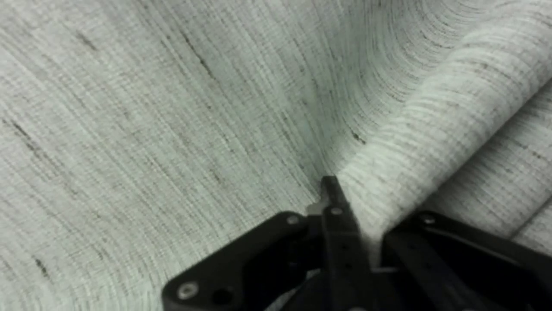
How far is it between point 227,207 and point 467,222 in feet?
0.387

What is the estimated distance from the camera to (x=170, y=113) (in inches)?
6.80

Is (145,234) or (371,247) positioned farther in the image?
(145,234)

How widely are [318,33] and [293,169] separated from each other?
78 millimetres

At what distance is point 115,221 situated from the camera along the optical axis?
0.172 metres

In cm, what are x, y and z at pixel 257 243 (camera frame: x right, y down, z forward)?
(-0.7, 2.9, 10.6)

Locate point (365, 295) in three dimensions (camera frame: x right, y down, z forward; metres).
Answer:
(0.021, 0.033, 0.076)

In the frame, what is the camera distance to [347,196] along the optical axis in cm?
13.8

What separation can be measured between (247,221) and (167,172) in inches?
2.06

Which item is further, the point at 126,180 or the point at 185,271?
the point at 126,180

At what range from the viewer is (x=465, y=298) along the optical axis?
0.074 m

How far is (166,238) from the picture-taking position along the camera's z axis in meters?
0.175

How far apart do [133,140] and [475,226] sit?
172mm

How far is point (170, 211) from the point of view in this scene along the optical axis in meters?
0.175

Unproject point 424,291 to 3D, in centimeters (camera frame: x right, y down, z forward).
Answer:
(3.7, 3.4, 7.9)

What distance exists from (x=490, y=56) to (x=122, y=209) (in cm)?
18.9

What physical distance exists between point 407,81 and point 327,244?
0.130m

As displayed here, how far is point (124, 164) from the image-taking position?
17.2 centimetres

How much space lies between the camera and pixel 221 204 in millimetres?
178

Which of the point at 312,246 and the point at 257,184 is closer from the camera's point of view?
the point at 312,246

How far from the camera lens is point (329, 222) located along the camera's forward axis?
11.8cm
